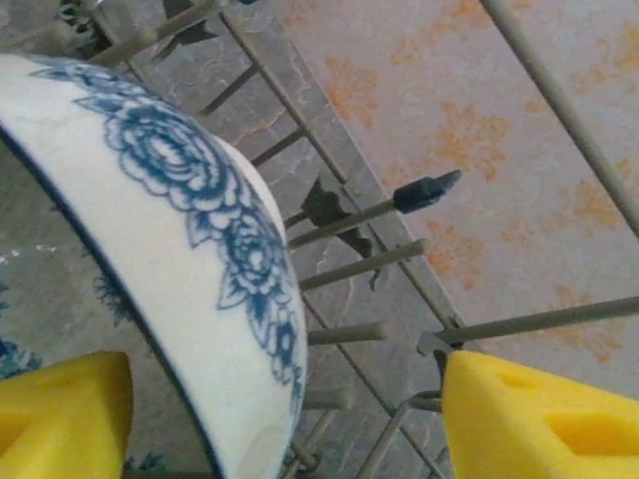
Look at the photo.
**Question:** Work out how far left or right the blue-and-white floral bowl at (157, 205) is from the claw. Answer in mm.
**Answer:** 19 millimeters left

